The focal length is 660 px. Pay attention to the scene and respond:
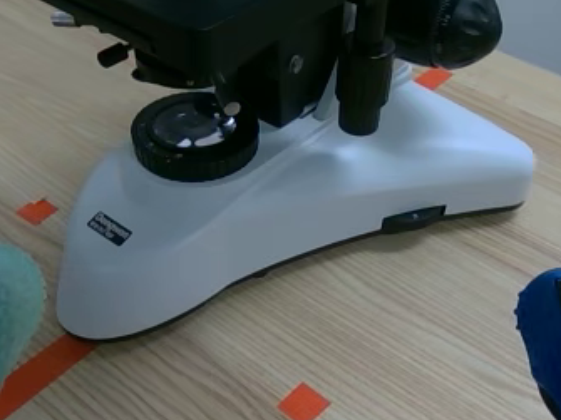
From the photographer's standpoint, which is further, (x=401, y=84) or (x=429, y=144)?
(x=401, y=84)

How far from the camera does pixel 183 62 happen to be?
0.223 metres

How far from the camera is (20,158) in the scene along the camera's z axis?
46.4 centimetres

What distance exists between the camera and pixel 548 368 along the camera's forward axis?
4.04 inches

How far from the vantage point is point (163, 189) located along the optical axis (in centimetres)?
33.3

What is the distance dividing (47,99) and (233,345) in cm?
27.4

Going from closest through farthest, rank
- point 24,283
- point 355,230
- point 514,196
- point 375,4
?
1. point 24,283
2. point 375,4
3. point 355,230
4. point 514,196

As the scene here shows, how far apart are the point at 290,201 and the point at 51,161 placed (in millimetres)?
197

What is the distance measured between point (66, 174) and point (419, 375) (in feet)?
0.881

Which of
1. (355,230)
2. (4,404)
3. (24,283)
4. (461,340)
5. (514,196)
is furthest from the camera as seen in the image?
(514,196)

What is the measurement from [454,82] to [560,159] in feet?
0.393

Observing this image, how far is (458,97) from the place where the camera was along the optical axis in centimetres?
53.9

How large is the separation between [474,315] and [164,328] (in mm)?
174

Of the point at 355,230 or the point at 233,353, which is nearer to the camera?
the point at 233,353

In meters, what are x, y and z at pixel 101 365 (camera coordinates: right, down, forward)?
(-0.092, 0.081, 0.338)

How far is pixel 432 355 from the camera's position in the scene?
0.344 m

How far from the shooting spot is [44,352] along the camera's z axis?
34.4cm

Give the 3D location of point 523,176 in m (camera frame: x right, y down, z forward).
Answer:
(0.155, -0.021, 0.411)

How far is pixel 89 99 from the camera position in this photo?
20.42 inches

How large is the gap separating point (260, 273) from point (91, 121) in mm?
197

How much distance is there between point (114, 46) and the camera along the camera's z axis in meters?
0.295

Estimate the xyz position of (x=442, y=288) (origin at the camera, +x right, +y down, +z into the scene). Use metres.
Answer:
(0.096, 0.047, 0.380)

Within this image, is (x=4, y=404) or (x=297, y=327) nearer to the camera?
(x=4, y=404)
